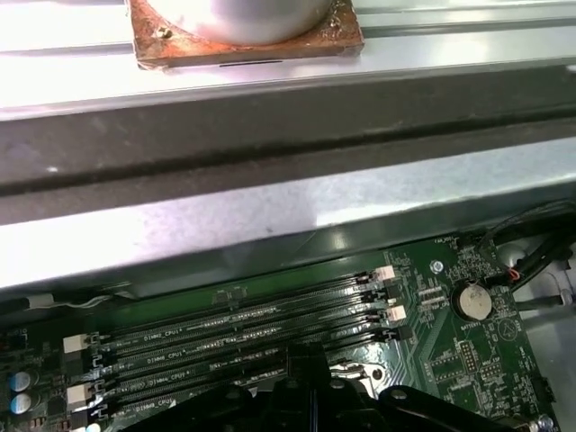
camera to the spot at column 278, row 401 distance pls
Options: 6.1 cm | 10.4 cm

10.4 cm

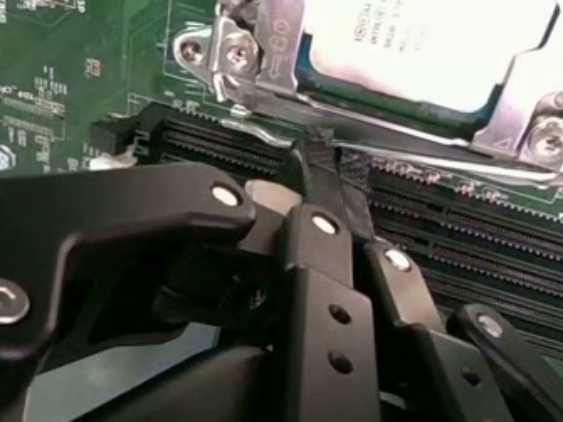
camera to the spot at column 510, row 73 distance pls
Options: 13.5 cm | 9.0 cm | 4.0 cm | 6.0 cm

13.5 cm

